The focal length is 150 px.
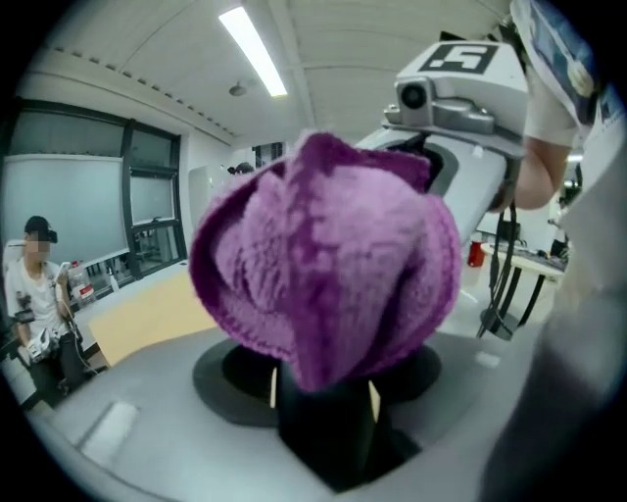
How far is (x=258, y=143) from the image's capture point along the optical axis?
8.737 feet

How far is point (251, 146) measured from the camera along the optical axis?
2.711 metres

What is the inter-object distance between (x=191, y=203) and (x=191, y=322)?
2343 mm

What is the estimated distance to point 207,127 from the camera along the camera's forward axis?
1859mm

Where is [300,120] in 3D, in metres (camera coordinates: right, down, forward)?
(-0.294, -2.374, 2.288)

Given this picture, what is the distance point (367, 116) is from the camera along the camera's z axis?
2.057m

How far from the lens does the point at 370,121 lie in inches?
86.44

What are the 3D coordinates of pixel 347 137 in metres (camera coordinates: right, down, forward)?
(0.599, -2.072, 2.434)

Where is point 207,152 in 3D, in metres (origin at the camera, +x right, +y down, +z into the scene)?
(-1.989, -1.718, 2.087)

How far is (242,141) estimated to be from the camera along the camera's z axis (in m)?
2.668

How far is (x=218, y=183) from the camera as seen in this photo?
2.003 m

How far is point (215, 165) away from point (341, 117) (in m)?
2.301

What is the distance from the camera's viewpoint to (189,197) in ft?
6.046

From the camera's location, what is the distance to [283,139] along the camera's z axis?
2.592 metres
